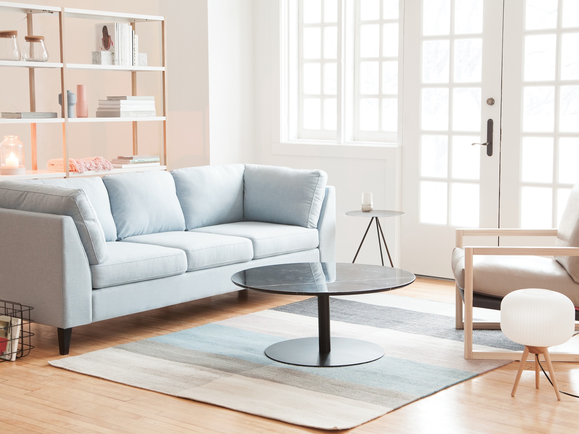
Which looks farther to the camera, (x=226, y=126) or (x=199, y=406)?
(x=226, y=126)

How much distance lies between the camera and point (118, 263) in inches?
153

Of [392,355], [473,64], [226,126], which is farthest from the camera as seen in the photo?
[226,126]

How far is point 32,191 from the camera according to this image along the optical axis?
154 inches

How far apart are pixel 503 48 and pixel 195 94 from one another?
2477 millimetres

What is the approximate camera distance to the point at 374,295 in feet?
16.7

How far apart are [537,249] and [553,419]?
0.90m

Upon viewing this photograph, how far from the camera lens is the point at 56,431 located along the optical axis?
2.79 meters

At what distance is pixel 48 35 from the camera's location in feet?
20.3

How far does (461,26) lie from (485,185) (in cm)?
114

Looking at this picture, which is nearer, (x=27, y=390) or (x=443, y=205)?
(x=27, y=390)

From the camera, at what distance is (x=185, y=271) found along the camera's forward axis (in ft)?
14.0

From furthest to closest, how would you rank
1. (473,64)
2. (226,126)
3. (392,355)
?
(226,126) > (473,64) > (392,355)

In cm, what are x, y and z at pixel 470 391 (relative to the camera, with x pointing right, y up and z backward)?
(76, -74, -318)

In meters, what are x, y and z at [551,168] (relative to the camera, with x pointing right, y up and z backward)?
(1.77, 0.33, -5.06)

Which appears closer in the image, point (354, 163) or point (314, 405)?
point (314, 405)

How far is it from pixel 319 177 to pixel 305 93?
1.43m

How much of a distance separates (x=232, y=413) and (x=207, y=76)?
146 inches

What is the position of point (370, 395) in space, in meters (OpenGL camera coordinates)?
(0.33, -0.74, -3.10)

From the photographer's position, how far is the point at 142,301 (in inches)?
159

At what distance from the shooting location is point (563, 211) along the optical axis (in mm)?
4800

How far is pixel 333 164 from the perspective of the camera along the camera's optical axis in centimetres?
607

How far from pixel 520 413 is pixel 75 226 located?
7.30ft
